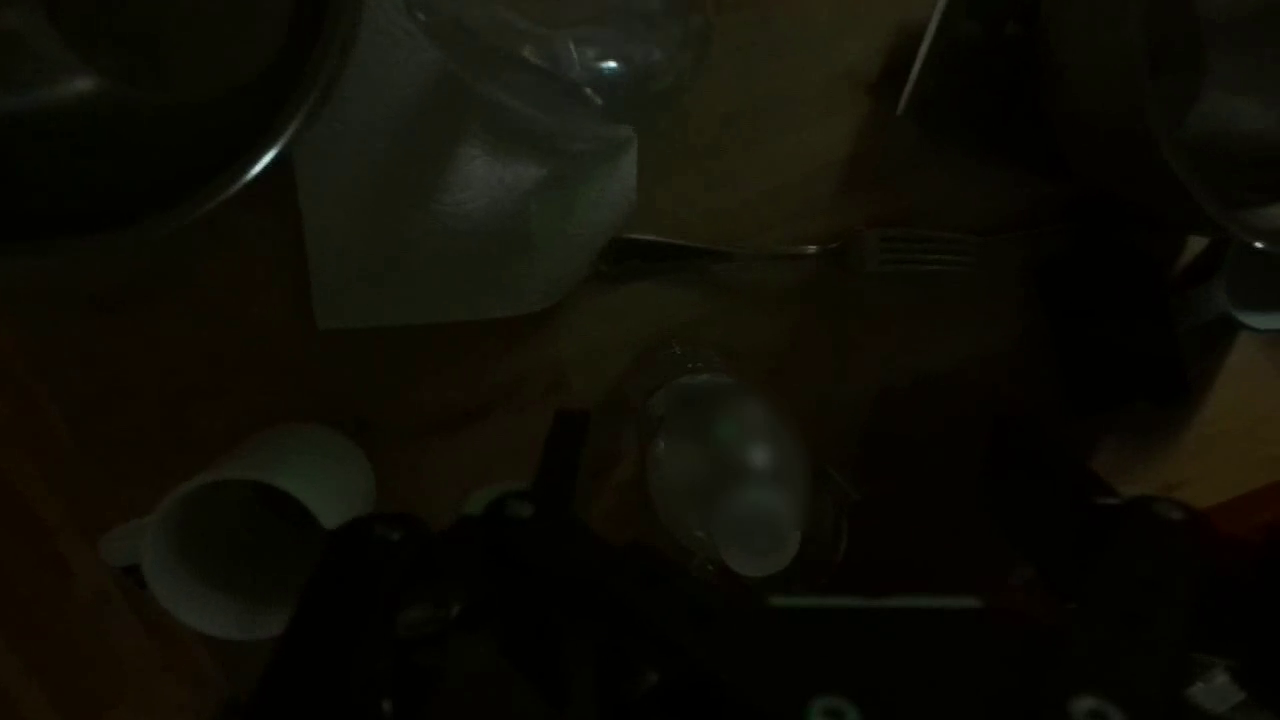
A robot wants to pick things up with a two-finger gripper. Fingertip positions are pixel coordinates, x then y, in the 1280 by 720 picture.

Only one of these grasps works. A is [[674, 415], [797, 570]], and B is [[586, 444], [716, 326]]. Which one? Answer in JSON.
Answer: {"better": "A", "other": "misses"}

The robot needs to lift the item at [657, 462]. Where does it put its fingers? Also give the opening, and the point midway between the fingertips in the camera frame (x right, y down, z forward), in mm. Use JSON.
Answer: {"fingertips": [[641, 532], [841, 442]], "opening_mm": 80, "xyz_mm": [35, 45, 267]}

